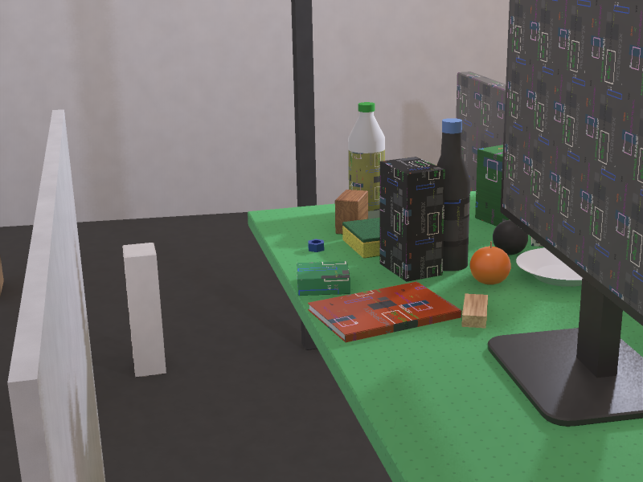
Q1. Relative to the box near column 323, row 278, how far back does pixel column 166, row 38 sit?
A: 95.8 feet B: 46.3 feet C: 10.8 feet D: 22.3 feet
A1. C

Q2. What distance separates the block near column 475, row 311 from the camera?
A: 7.0 feet B: 2.4 feet C: 4.1 feet D: 1.4 feet
A2. C

Q3. Between the bottle near column 455, row 198 and pixel column 126, row 327, which is at greater depth?
A: the bottle near column 455, row 198 B: pixel column 126, row 327
A3. B

Q4. depth from camera for the book near column 382, row 311
A: 2.0 feet B: 4.2 feet
A4. B

Q5. What distance is there between the bottle near column 455, row 198 and pixel column 471, row 173?
A: 4.2 feet B: 7.5 feet
A5. B

Q6. Quick one: depth of pixel column 471, row 173?
A: 8.5 feet B: 23.5 feet C: 12.0 feet D: 16.8 feet
A6. C

